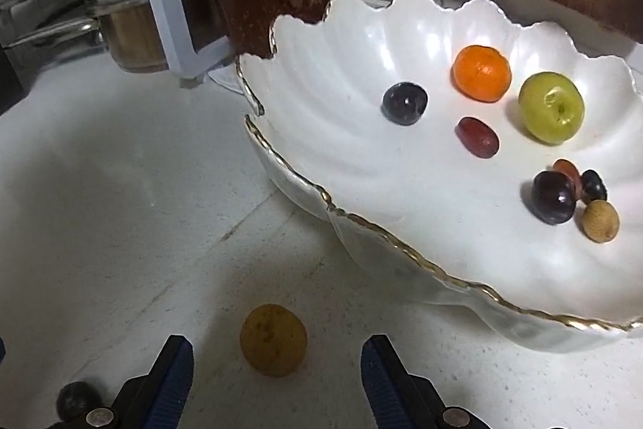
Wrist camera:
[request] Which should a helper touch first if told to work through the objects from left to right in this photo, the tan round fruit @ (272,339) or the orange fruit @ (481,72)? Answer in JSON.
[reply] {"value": "the tan round fruit"}
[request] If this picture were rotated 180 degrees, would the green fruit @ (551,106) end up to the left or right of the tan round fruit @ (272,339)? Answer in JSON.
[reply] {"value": "left"}
